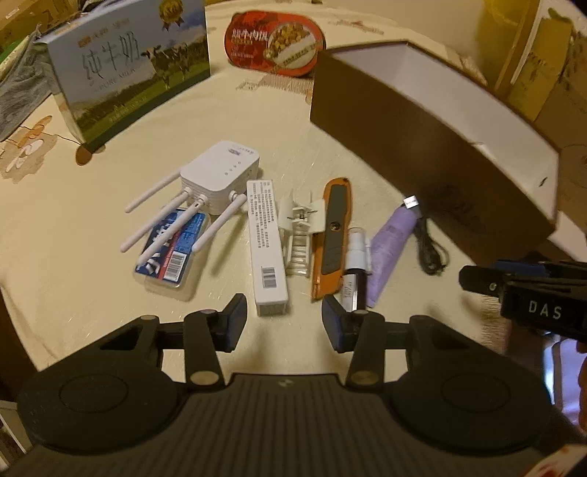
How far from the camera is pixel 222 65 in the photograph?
0.495 m

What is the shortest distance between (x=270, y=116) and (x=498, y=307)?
417mm

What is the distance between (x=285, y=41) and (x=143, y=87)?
274 millimetres

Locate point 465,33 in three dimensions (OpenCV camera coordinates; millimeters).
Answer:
(712, -790, 682)

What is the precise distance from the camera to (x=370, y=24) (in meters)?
0.767

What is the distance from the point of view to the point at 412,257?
0.925 feet

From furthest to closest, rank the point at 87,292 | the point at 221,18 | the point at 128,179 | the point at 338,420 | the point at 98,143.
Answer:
the point at 221,18, the point at 98,143, the point at 128,179, the point at 87,292, the point at 338,420

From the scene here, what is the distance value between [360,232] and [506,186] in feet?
0.523

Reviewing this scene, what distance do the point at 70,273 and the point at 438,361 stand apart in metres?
0.342

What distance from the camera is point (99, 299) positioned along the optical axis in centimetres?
23.3

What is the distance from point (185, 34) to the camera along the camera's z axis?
0.352 meters

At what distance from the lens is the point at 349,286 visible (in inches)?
9.30

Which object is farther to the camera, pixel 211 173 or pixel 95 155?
pixel 95 155

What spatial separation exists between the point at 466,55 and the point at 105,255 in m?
1.285

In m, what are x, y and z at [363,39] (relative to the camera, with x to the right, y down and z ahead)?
(0.240, -0.592, 0.659)

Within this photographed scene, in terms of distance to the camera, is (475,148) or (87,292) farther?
(87,292)

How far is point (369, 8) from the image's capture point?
813 millimetres

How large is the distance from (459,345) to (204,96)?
490 mm

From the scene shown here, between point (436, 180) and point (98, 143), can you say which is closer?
point (436, 180)

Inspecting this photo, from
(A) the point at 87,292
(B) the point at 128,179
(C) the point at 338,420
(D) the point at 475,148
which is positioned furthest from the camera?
(B) the point at 128,179

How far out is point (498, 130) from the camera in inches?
13.53

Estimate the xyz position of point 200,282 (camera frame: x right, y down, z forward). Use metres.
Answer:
(-0.082, 0.048, 0.254)

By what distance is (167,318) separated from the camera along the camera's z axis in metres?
0.232
